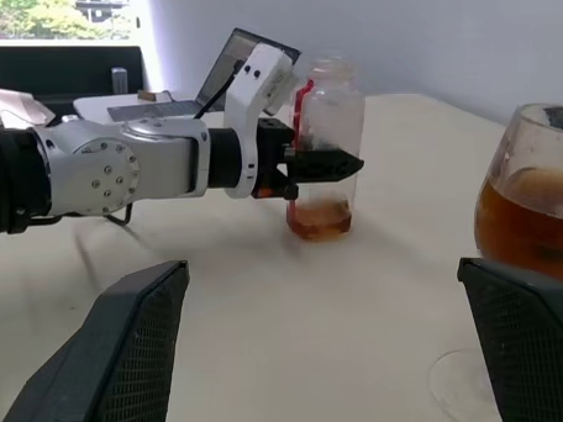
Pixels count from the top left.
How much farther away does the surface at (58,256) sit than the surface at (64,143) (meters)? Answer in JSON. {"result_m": 0.084}
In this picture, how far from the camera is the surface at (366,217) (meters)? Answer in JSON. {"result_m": 0.484}
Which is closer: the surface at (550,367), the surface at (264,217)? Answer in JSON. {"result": "surface at (550,367)"}
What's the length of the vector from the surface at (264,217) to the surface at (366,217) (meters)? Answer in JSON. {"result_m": 0.100}
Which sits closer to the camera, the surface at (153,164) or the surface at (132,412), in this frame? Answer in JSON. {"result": "surface at (132,412)"}
